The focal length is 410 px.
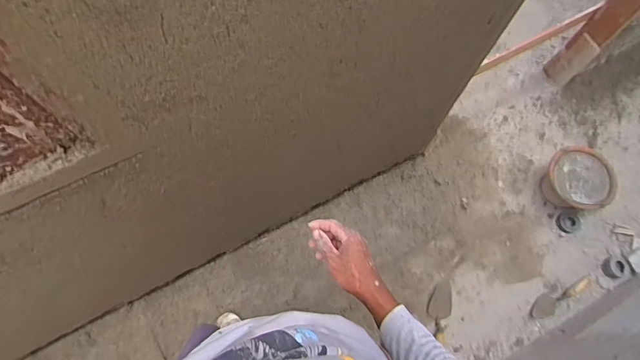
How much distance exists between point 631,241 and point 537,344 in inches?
22.35

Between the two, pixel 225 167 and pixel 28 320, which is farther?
pixel 28 320

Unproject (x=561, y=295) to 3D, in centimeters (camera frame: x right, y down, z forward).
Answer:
(91.7, 43.7, 154.1)

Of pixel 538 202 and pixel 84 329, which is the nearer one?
pixel 84 329

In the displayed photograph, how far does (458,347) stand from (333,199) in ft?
2.278

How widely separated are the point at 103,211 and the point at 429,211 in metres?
1.229

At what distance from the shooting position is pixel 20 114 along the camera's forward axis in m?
0.473

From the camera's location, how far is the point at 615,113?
6.179 ft

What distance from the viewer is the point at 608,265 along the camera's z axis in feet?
5.009

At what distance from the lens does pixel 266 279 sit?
149.9cm

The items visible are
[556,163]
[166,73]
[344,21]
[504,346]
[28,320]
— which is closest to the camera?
[166,73]

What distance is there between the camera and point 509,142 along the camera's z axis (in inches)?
71.19

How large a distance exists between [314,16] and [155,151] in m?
0.323

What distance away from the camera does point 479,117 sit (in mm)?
1831

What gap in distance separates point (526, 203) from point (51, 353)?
1838 millimetres

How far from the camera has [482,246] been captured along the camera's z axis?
1.608 metres

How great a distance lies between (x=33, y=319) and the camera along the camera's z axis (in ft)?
4.273

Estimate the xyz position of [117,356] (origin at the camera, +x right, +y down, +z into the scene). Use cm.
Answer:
(-68.3, 59.6, 137.2)

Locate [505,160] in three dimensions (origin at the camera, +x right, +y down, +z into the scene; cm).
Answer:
(81.2, -8.3, 177.7)

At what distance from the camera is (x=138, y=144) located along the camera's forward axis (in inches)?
23.93

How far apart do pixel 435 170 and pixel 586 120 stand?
2.632 ft

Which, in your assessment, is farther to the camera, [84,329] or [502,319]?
[502,319]

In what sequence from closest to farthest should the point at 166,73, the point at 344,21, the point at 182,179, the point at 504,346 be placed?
1. the point at 166,73
2. the point at 344,21
3. the point at 182,179
4. the point at 504,346
